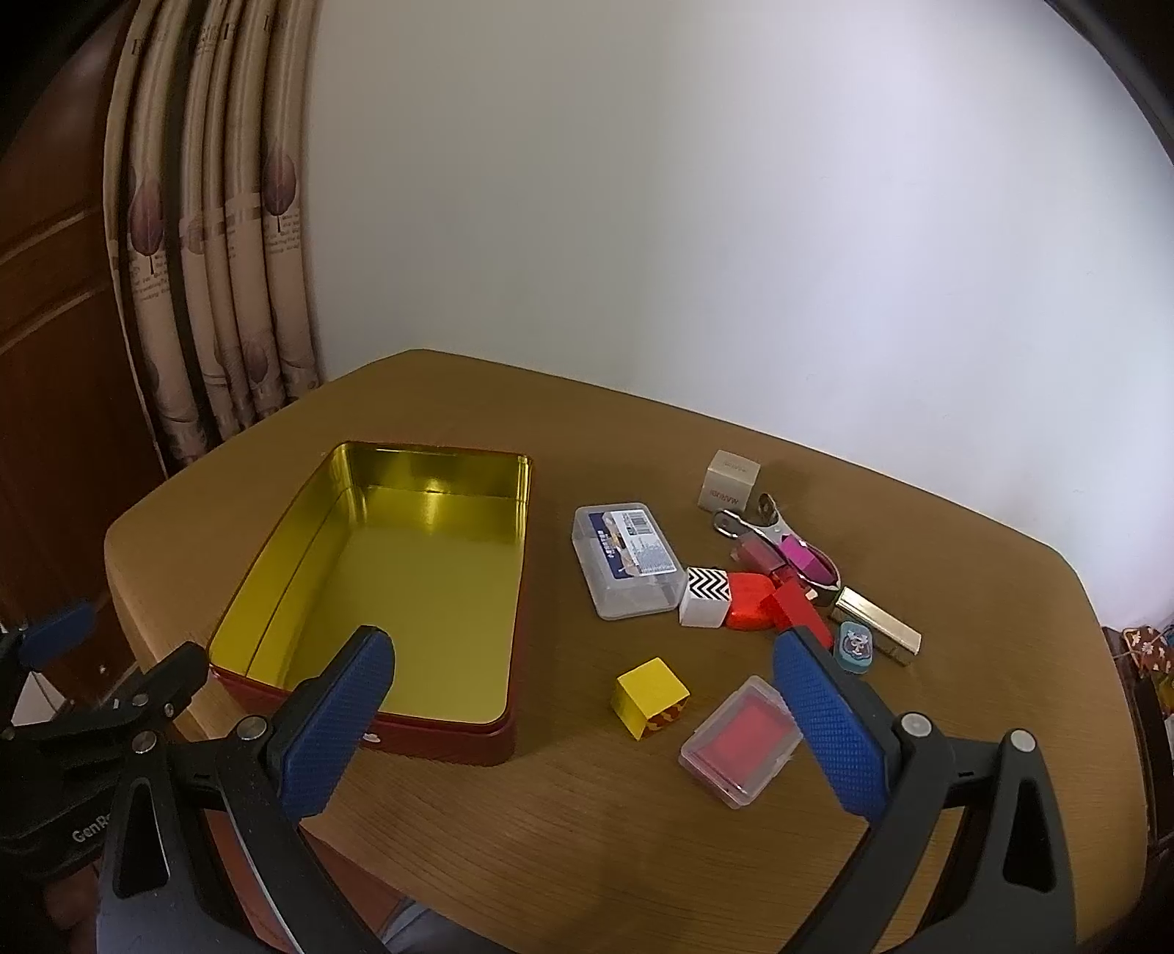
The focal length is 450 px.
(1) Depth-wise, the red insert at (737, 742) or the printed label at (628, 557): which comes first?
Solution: the red insert
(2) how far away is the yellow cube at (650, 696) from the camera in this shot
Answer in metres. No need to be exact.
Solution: 0.22 metres
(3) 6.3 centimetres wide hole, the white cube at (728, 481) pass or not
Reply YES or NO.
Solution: YES
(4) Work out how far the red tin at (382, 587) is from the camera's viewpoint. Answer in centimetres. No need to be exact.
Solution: 29 centimetres
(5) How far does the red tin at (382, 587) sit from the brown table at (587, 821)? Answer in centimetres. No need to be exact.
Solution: 20 centimetres
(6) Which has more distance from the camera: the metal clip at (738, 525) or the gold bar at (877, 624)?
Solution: the metal clip
